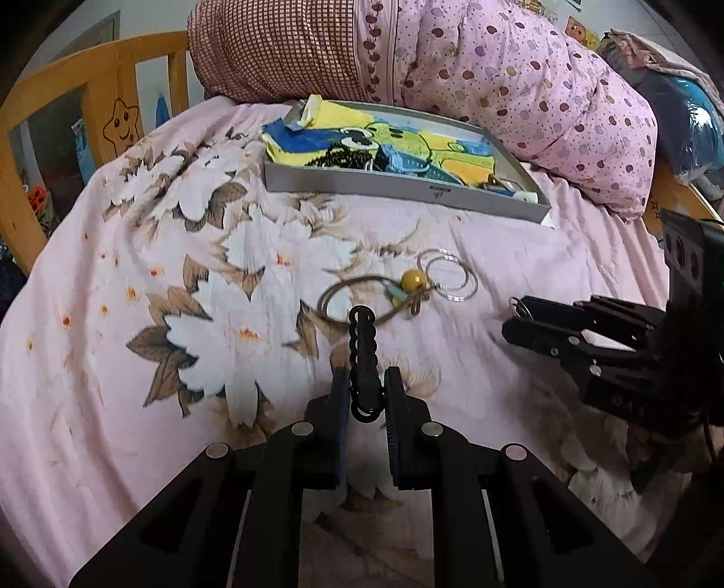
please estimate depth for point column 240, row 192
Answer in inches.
The camera is 8.6 inches from point column 240, row 192.

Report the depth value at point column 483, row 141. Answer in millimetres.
Looks like 418 millimetres.

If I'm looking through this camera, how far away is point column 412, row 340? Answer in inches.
Somewhere near 6.9 inches.

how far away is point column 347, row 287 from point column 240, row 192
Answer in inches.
They're about 5.4 inches apart.

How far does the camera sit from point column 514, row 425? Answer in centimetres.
Its depth is about 14.4 centimetres.

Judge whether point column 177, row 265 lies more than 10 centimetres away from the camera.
yes

